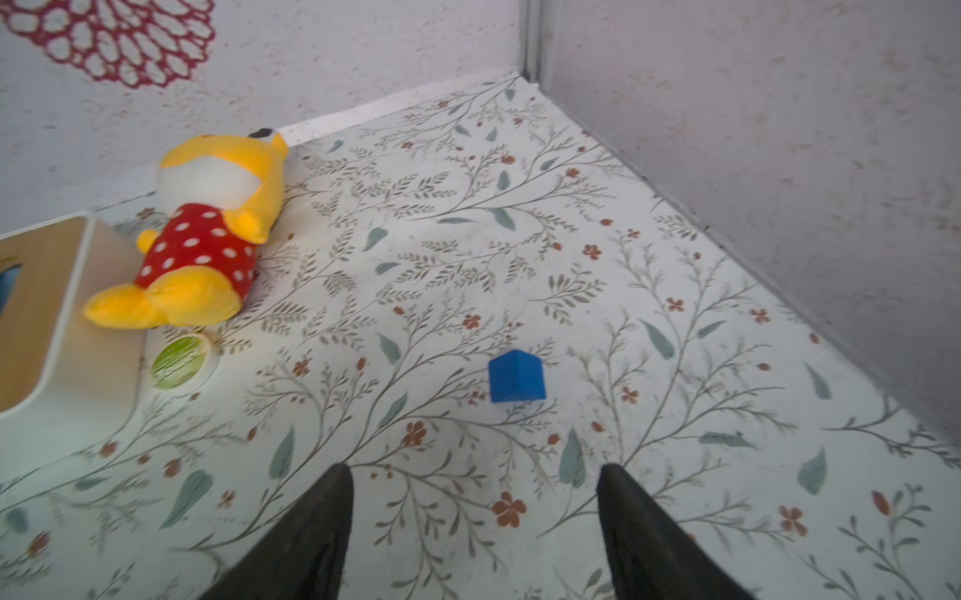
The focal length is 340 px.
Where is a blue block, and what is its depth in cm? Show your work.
Position in the image: (515, 371)
Endpoints: (489, 378), (543, 373)
Apparent span = √((543 − 489)² + (378 − 373)²) = 54 px
Physical span ≈ 4.0 cm
Depth = focal length × physical span / apparent span = 340 × 4.0 / 54 = 25.2 cm
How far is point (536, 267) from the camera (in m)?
0.31
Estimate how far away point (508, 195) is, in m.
0.36
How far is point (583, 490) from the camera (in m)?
0.21
